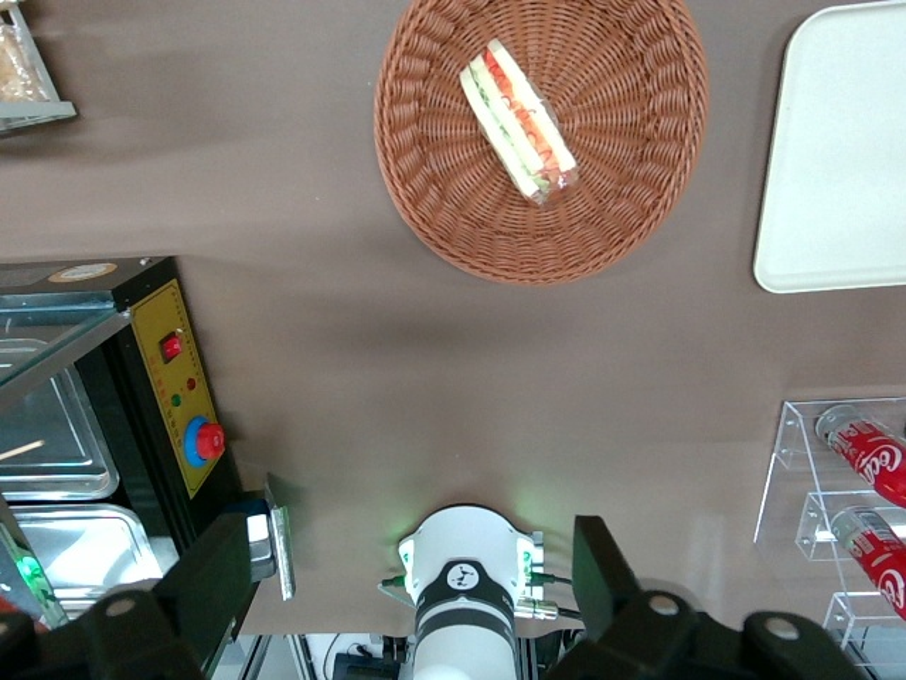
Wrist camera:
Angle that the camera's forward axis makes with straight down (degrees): 25
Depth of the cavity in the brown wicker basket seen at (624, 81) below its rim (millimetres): 45
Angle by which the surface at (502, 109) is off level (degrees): 46
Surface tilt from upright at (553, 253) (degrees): 37
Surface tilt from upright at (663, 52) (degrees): 25
